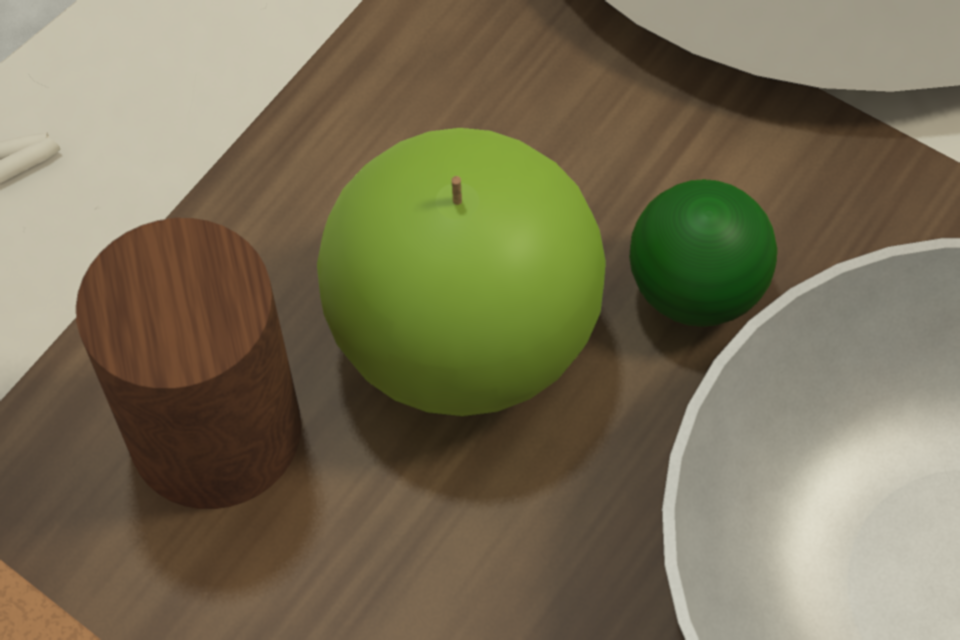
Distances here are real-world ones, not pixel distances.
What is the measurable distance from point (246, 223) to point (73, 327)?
6.1 cm

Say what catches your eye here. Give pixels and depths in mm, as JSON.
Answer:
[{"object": "cylinder", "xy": [192, 360], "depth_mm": 493}]

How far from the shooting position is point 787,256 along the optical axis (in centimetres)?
59.2

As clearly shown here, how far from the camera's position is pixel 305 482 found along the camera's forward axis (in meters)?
0.559

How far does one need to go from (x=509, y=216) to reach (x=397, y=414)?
83 millimetres

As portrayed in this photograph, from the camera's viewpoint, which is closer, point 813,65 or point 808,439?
point 808,439

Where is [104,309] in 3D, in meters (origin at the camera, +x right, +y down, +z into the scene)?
(-0.096, -0.003, 0.501)

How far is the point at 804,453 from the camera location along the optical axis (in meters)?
0.548

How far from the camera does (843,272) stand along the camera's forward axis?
21.23 inches

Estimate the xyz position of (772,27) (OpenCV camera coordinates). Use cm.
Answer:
(9.3, -9.3, 61.8)

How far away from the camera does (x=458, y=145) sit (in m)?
0.530

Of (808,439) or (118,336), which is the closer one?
(118,336)

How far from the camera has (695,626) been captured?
494mm

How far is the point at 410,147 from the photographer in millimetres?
533

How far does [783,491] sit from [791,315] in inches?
1.94

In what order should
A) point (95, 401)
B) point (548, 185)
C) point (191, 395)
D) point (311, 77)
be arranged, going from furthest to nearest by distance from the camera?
point (311, 77)
point (95, 401)
point (548, 185)
point (191, 395)

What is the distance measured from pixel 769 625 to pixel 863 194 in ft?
0.490

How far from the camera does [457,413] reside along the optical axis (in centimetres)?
54.1
